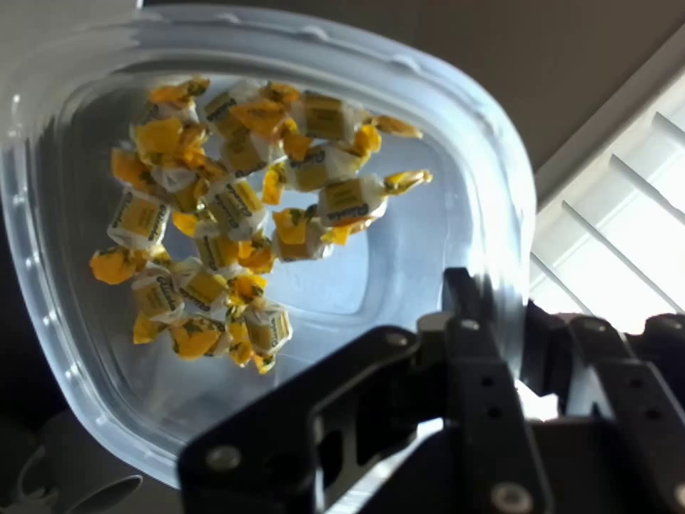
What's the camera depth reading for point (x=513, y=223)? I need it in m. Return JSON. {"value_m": 0.144}
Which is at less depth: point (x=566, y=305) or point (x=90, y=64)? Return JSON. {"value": "point (x=90, y=64)"}
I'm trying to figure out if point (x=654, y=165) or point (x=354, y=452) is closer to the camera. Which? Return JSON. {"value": "point (x=354, y=452)"}
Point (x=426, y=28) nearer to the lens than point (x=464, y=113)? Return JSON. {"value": false}
